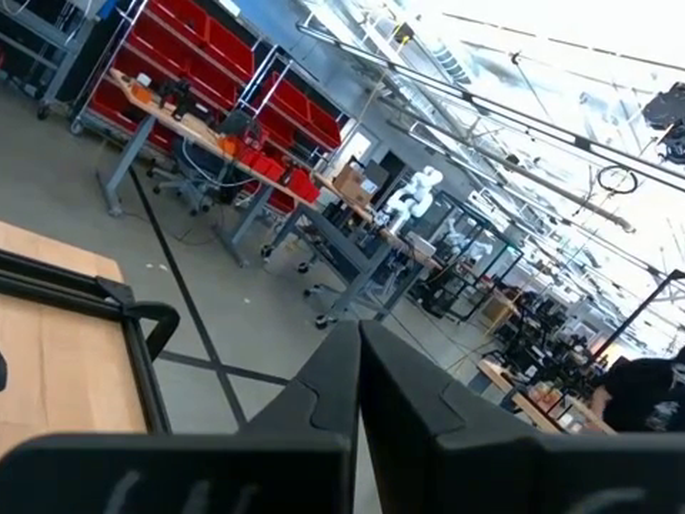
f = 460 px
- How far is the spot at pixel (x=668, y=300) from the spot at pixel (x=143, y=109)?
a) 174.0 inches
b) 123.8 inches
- a
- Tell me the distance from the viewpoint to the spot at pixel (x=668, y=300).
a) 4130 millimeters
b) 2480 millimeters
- a
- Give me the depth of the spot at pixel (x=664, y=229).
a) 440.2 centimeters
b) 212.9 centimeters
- a
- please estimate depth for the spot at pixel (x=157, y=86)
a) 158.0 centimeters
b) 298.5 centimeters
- b
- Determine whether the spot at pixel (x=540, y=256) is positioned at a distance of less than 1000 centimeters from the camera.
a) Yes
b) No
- a
